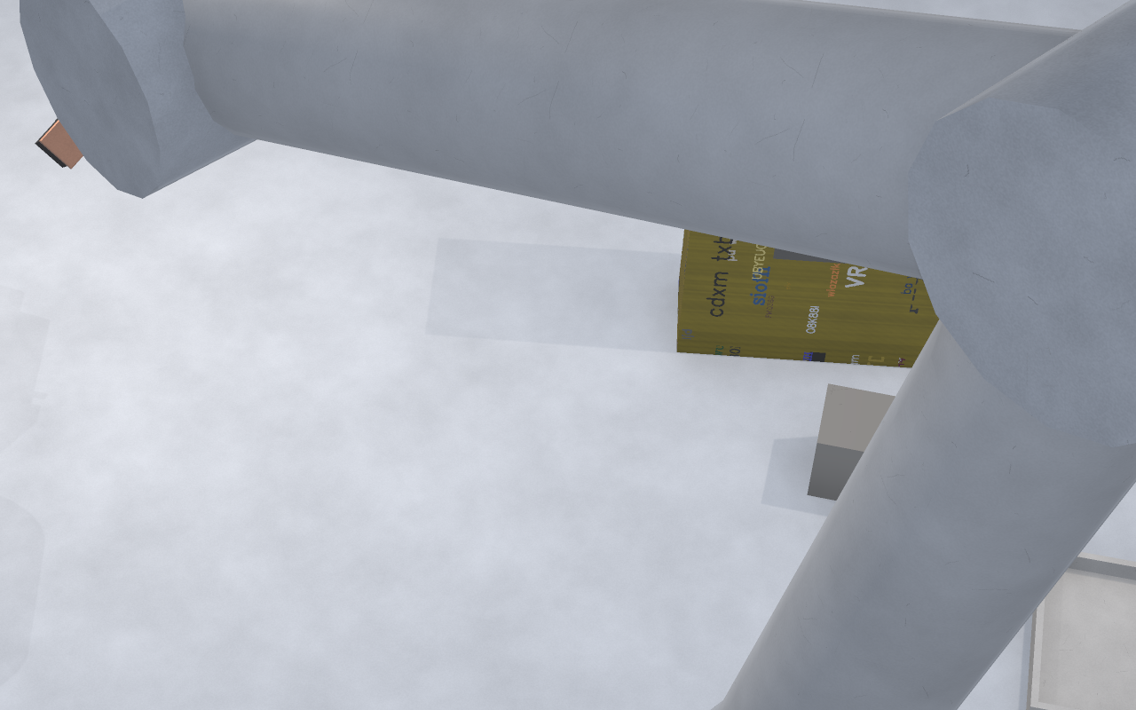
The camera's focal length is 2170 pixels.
In this picture, how far from the camera is the spot at pixel (747, 380)?
A) 0.80 metres
B) 1.36 metres
Answer:
B
If I drew a straight line from the spot at pixel (950, 469) to the spot at pixel (837, 301), how long would it be?
A) 1.23 metres
B) 0.64 metres
C) 2.36 metres
Answer:
B
Looking from the camera, how much further away is the spot at pixel (1134, 673) than the spot at pixel (950, 469)?
A) 0.52 metres
B) 0.89 metres
Answer:
A
How far into the scene is the spot at pixel (837, 301), counting from the camera?
A) 1.33 metres
B) 2.10 metres
Answer:
A
How far is the spot at pixel (90, 197) from me, looking through this camera?
A) 2.53 metres
B) 1.45 metres
Answer:
B
The spot at pixel (914, 597) is how far from the camera?
A) 0.75 metres
B) 0.39 metres
C) 1.46 metres
Answer:
A
Tell me how far into the scene the spot at pixel (917, 287) sits, measured from the camera.
A) 5.92 metres
B) 2.79 metres
C) 1.32 metres
Answer:
C
